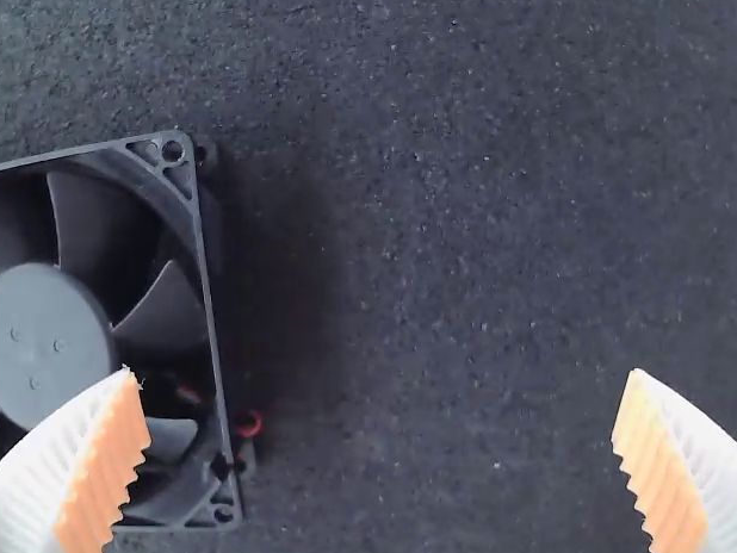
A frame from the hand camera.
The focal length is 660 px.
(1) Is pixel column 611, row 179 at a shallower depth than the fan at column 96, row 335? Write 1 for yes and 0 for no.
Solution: 0
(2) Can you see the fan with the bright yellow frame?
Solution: There is a fan, but its frame is dark grey or black, not bright yellow.
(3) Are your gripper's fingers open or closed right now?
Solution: Open
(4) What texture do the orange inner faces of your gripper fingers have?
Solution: Ridged, like saw teeth
